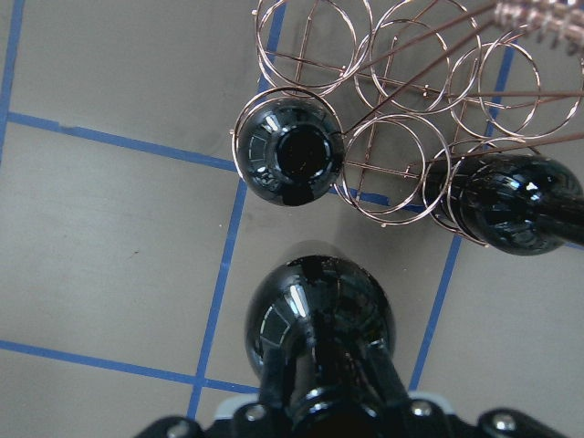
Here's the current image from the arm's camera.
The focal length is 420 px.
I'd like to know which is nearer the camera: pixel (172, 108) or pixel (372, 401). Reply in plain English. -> Going with pixel (372, 401).
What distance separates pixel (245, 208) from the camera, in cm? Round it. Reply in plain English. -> Roughly 44cm from the viewpoint.
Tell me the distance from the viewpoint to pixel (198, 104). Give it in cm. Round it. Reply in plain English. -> Somewhere near 42cm.
